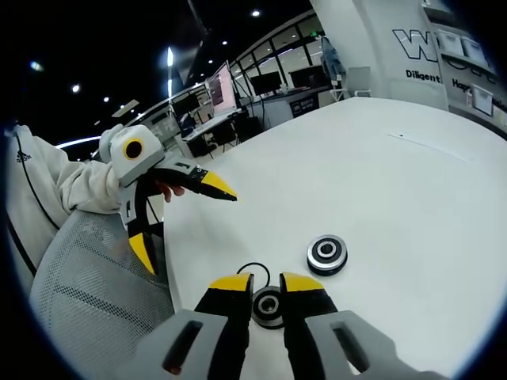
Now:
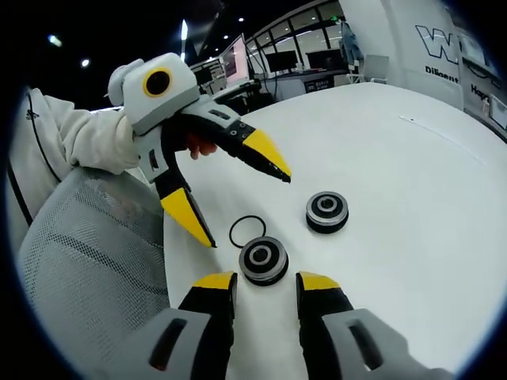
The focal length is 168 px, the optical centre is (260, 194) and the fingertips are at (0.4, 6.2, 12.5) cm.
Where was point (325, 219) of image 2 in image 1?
[326, 264]
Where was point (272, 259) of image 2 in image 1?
[280, 307]
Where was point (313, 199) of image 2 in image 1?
[313, 244]
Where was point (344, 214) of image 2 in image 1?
[343, 256]
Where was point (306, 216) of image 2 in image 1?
[307, 261]
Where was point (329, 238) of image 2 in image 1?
[331, 279]
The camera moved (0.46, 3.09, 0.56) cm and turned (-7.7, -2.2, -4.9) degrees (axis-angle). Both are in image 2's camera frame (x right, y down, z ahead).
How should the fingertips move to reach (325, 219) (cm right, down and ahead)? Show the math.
Same point in image 1: (326, 264)
Lens distortion: too large to triangulate
Depth by eye ≈ 14.4 cm
Right of the camera ≈ 6.0 cm
Down from the camera ≈ 2.3 cm
Offset = (right, down, depth) − fingertips = (6.0, 2.3, 14.4) − (0.4, 6.2, 12.5) = (5.6, -3.9, 1.9) cm
Is that point where the fingertips would close? no
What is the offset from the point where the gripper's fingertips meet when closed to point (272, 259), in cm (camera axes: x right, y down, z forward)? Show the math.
Same point in image 1: (280, 307)
Lens distortion: too large to triangulate
Depth by eye ≈ 13.1 cm
Right of the camera ≈ 1.0 cm
Down from the camera ≈ 5.3 cm
Offset = (right, down, depth) − fingertips = (1.0, 5.3, 13.1) − (0.4, 6.2, 12.5) = (0.6, -0.9, 0.6) cm
Is that point where the fingertips would close? maybe
